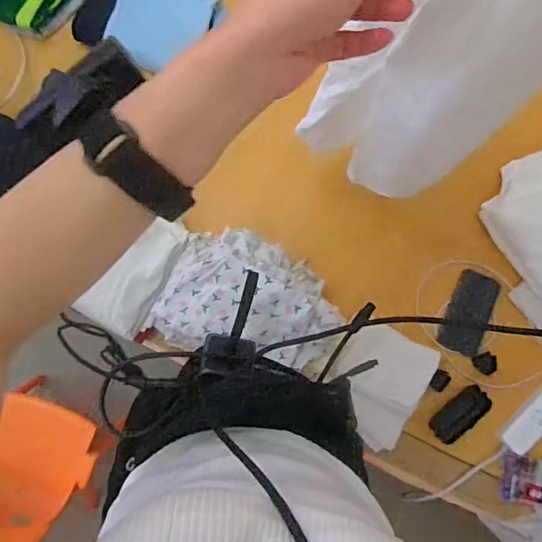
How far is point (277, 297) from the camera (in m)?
0.765
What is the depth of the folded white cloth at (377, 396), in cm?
83.5
